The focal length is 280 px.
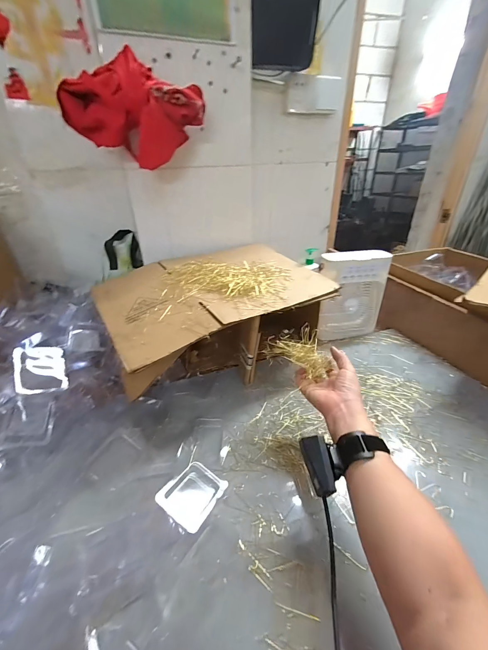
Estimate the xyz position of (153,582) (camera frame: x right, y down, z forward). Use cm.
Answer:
(-11.7, 33.3, 36.3)

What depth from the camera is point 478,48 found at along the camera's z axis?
47.25 inches

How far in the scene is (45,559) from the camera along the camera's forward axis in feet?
1.22

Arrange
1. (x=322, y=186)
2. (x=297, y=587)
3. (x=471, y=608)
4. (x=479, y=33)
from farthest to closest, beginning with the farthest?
1. (x=479, y=33)
2. (x=322, y=186)
3. (x=297, y=587)
4. (x=471, y=608)

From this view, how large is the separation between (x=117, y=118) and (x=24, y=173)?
0.38m

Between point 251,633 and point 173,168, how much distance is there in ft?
2.90

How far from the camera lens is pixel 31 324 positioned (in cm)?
63.4

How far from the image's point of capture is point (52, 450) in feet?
1.73

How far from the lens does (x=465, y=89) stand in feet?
4.22

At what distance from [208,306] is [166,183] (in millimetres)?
397

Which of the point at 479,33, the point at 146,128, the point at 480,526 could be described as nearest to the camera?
the point at 480,526

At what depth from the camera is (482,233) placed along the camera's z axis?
1365 millimetres

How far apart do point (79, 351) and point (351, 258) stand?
0.71m

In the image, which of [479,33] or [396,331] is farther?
[479,33]

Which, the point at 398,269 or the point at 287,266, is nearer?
the point at 287,266

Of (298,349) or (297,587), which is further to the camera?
(298,349)

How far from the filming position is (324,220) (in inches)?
43.69

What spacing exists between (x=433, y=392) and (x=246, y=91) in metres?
0.87

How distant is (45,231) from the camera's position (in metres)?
0.84

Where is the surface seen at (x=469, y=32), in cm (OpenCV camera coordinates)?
(97.4, -126.5, 121.5)

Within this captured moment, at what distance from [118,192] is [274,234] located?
1.716 feet

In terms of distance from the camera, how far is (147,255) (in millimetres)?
805

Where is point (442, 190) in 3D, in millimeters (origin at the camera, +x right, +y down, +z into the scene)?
(1013, -687, 1433)
